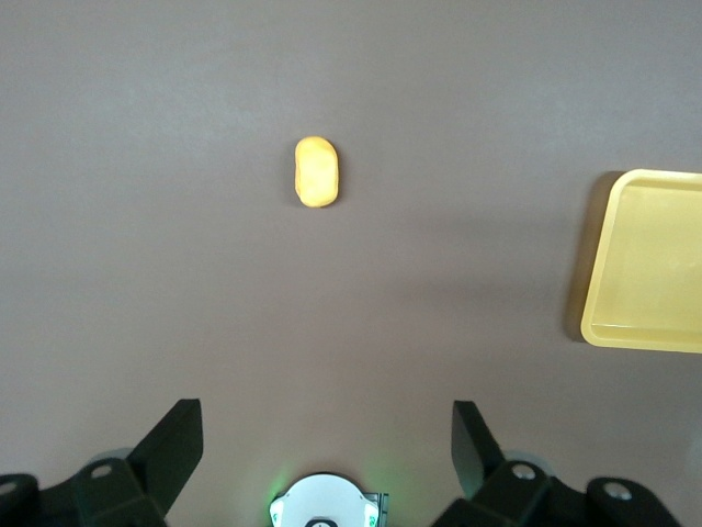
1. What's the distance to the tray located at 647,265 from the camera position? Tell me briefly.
The depth of the tray located at 647,265 is 627 mm.
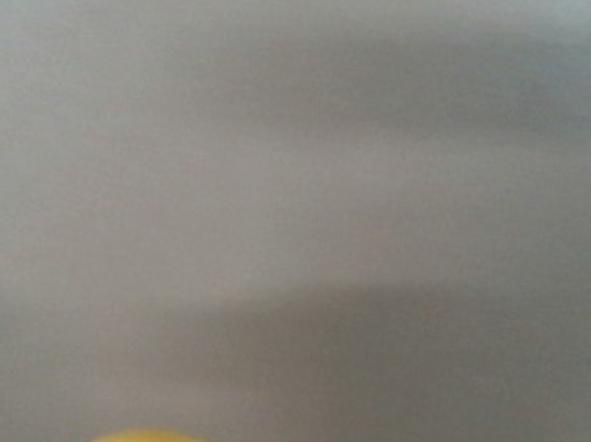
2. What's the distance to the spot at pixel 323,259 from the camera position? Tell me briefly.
The depth of the spot at pixel 323,259 is 263 mm.
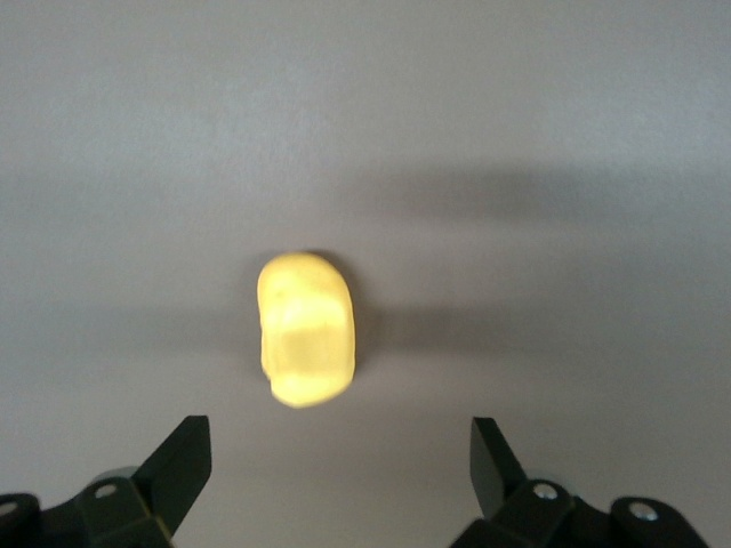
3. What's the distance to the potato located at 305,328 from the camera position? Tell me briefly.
The depth of the potato located at 305,328 is 242 mm.
